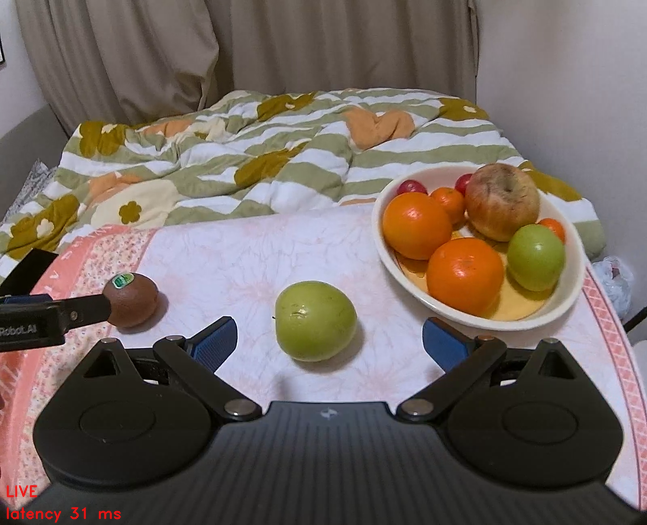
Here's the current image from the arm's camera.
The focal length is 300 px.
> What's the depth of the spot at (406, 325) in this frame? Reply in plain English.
Measured from the camera, the spot at (406, 325) is 21.5 centimeters away.
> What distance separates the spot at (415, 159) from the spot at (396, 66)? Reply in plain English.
The actual distance between the spot at (415, 159) and the spot at (396, 66) is close to 76.4 centimeters.
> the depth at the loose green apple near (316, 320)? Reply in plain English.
In camera coordinates, the loose green apple near (316, 320) has a depth of 18.0 centimeters.
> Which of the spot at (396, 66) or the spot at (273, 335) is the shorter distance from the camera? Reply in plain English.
Of the spot at (396, 66) and the spot at (273, 335), the camera is closer to the spot at (273, 335).
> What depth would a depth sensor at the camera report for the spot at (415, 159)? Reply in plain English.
From the viewpoint of this photo, the spot at (415, 159) is 71.5 centimeters away.
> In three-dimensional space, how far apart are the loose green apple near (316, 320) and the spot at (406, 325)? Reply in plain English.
A straight line from the loose green apple near (316, 320) to the spot at (406, 325) would be 7.6 centimeters long.
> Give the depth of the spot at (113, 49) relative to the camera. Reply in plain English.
The camera is separated from the spot at (113, 49) by 86.6 centimeters.
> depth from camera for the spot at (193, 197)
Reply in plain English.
Seen from the camera, the spot at (193, 197) lies at a depth of 68.9 centimeters.
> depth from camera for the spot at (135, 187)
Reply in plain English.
The spot at (135, 187) appears at a camera distance of 69.5 centimeters.
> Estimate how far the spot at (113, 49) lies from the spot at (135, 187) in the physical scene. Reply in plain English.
The estimated distance from the spot at (113, 49) to the spot at (135, 187) is 86.0 centimeters.
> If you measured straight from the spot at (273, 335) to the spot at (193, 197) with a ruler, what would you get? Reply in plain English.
The distance of the spot at (273, 335) from the spot at (193, 197) is about 58.4 centimeters.
